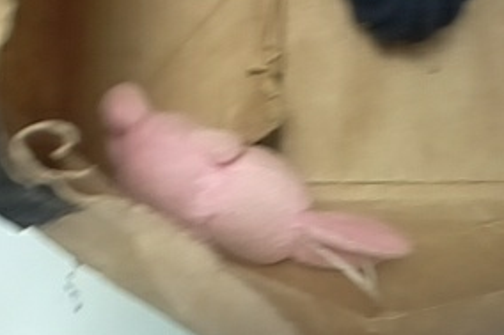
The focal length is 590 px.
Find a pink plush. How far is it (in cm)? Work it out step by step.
Location: (242, 197)
Endpoints: (107, 131), (370, 263)
Size in the image = √((370 - 107)² + (263 - 131)²) = 294 px
Physical size ≈ 9.6 cm
Depth = focal length · physical size / size in the image = 590 · 9.6 / 294 = 19.3 cm
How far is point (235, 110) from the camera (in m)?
0.217
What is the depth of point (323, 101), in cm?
22.4
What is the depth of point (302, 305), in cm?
16.0
